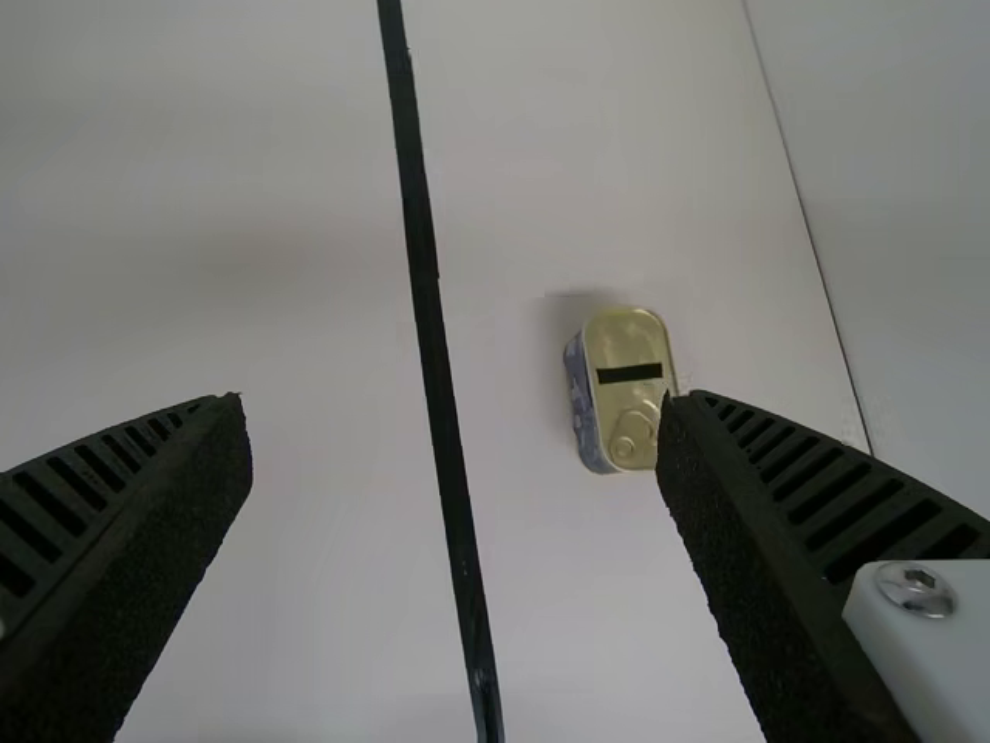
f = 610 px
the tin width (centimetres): 6.6
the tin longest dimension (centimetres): 10.0
